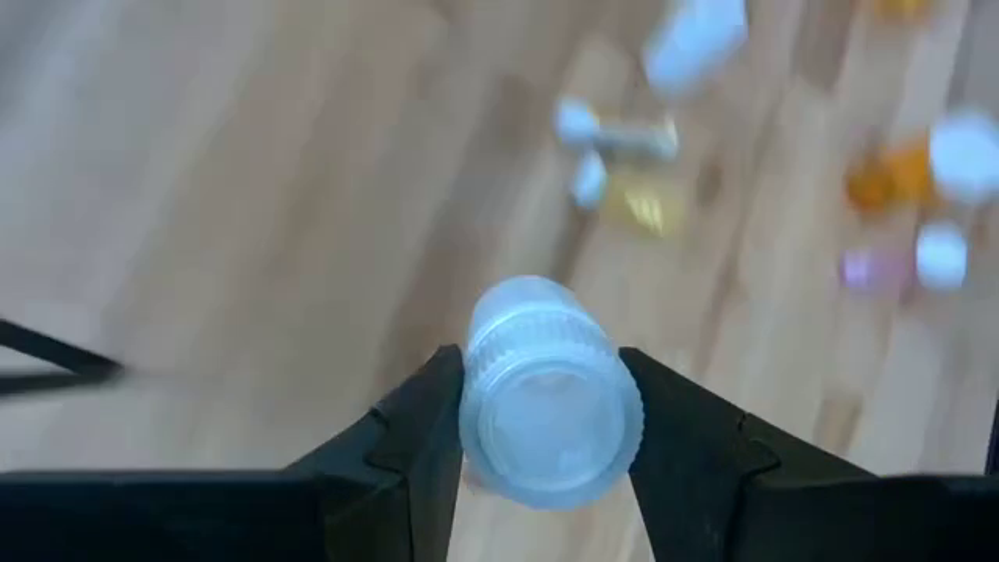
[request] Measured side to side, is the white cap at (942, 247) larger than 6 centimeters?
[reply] no
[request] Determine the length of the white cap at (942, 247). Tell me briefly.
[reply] I'd say 3.8 centimeters.
